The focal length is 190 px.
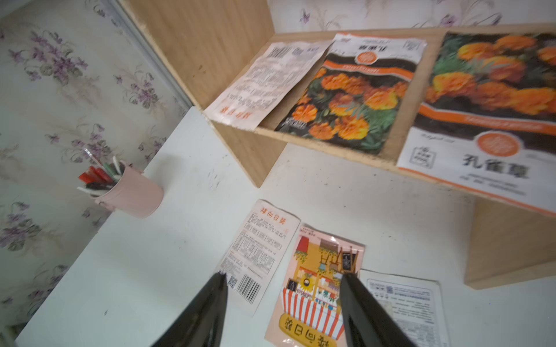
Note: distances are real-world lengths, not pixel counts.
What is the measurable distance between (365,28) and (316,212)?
0.359m

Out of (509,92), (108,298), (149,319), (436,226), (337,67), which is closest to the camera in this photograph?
(509,92)

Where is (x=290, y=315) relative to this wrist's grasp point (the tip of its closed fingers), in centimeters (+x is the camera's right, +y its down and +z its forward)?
(1.7, 16.0, 21.0)

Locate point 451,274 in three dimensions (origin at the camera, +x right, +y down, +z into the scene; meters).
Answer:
(0.245, 0.137, 0.279)

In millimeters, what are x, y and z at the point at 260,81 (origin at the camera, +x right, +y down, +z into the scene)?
(-27, -119, 273)

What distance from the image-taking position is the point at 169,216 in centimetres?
48.2

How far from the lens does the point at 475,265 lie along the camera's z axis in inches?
10.20

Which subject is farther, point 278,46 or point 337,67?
point 278,46

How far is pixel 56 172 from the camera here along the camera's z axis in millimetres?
487

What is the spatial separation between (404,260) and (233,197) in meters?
0.348

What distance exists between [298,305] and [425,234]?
0.228m

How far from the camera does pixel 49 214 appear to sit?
1.604 feet

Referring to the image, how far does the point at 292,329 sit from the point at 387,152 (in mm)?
281

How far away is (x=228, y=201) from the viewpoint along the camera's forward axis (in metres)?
0.457

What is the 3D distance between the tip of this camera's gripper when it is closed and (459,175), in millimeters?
143

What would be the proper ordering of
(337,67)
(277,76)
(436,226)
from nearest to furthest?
1. (337,67)
2. (277,76)
3. (436,226)

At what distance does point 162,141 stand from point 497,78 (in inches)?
32.38

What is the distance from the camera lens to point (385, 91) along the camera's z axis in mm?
197

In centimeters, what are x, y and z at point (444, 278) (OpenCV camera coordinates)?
(23.6, 14.2, 27.9)

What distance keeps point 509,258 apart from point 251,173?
14.73 inches

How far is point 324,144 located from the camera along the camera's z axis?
18.4 cm

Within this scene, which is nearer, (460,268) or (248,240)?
(460,268)

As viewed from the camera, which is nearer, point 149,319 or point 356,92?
point 356,92

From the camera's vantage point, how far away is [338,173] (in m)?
0.415

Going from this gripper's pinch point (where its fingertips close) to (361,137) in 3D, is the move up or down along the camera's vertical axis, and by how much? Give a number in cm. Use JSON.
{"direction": "up", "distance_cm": 8.0}

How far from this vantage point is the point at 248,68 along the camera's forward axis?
1.018 feet

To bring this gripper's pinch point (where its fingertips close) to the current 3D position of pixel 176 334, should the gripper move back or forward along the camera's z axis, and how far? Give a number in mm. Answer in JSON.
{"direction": "back", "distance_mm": 34}
